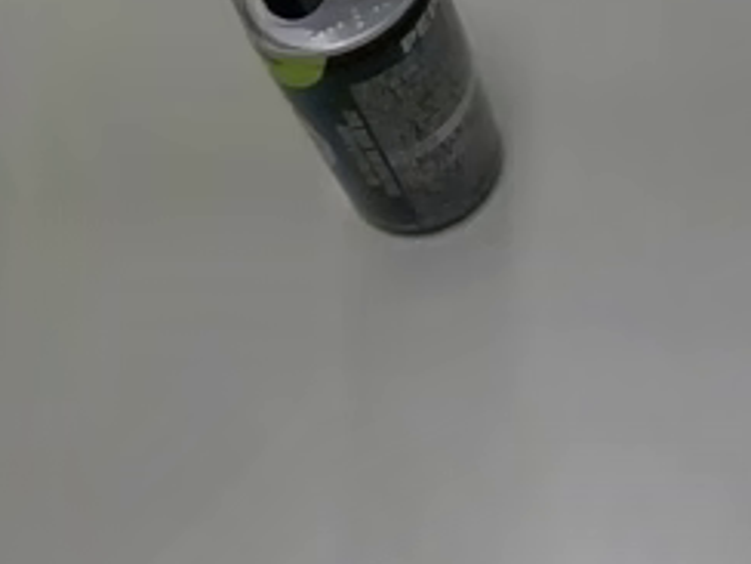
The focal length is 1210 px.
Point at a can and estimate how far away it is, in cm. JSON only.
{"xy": [358, 16], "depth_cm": 28.8}
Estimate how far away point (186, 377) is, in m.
0.387
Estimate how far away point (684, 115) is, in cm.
37.7
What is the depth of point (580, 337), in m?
0.363
